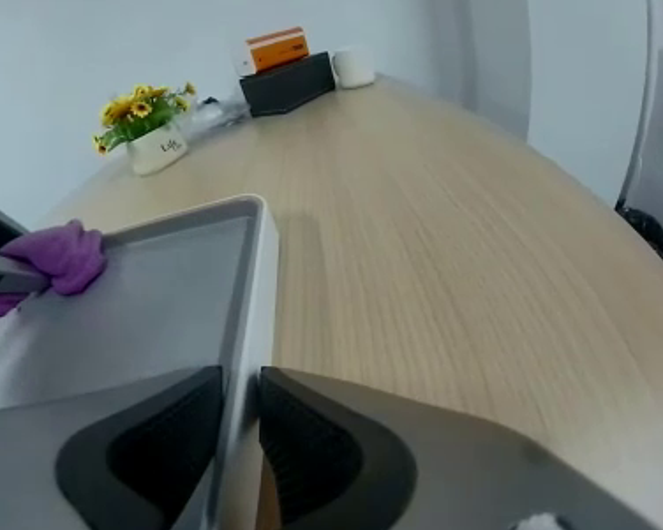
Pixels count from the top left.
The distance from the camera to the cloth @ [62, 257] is 0.154 m.
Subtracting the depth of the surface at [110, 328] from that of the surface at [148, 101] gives 0.232 m.
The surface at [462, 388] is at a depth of 0.115 m.
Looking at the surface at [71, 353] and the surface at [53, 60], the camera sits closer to the surface at [71, 353].
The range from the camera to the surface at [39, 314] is 0.151 m.
